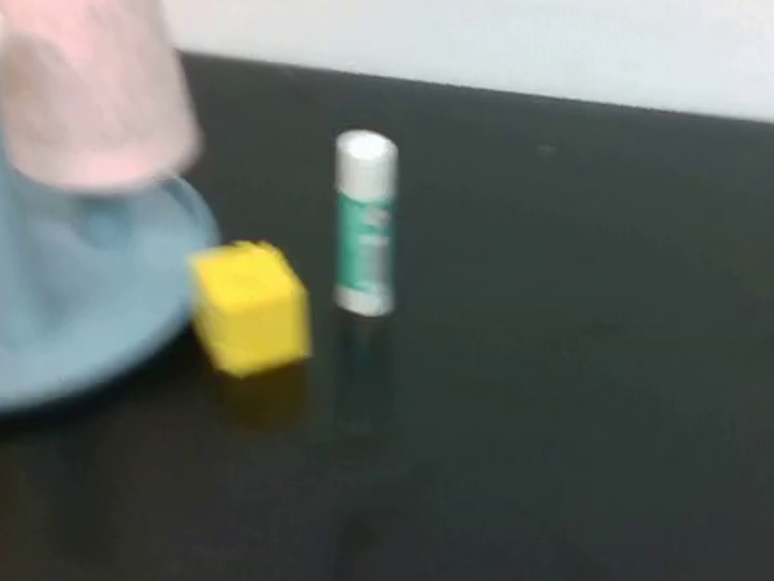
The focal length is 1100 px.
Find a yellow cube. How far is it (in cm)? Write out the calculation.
Pixel: (250, 308)
Edge pixels: (245, 240), (256, 375)
Apparent size = √((256 - 245)² + (375 - 240)²) = 135 px
True size ≈ 4.8 cm
Distance from the camera = focal length × true size / apparent size = 1100 × 4.8 / 135 = 39.1 cm
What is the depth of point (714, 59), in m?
0.539
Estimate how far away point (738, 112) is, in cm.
55.7
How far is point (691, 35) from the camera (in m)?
0.532
